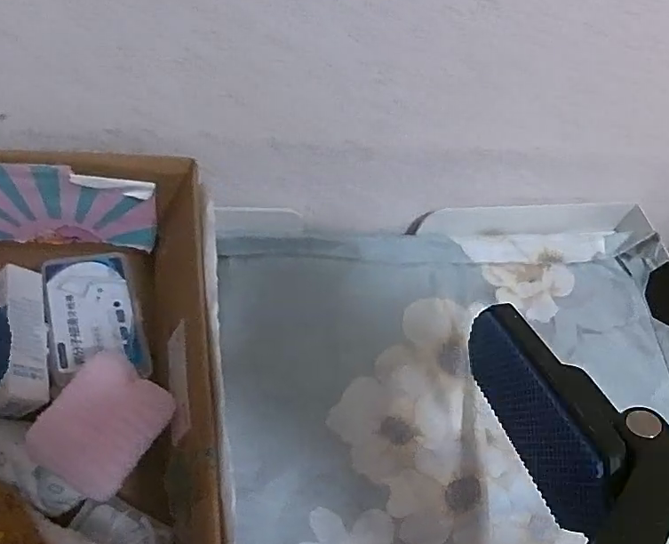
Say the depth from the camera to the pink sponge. 26.0 cm
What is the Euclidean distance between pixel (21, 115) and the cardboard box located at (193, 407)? 21.6 cm
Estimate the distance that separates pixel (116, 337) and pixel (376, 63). 23.5 cm
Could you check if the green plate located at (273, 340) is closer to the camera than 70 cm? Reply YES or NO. Not found
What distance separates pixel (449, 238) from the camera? 49.8 cm
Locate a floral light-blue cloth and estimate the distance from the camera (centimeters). (418, 451), 38.6 cm
